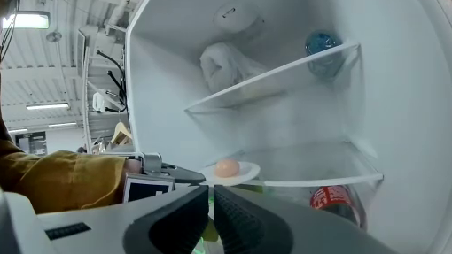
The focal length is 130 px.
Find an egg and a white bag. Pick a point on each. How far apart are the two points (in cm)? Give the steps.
Egg: at (228, 168), depth ≈ 28.4 cm
White bag: at (225, 67), depth ≈ 39.4 cm
Difference in the image plane ≈ 27.2 cm
Depth difference = 39.4 - 28.4 = 11.0 cm
Distance = √(difference in the image plane² + depth difference²) = √(27.2² + 11.0²) = 29.3 cm
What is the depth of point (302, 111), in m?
0.415
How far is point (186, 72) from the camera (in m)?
0.416
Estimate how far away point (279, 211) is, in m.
0.064
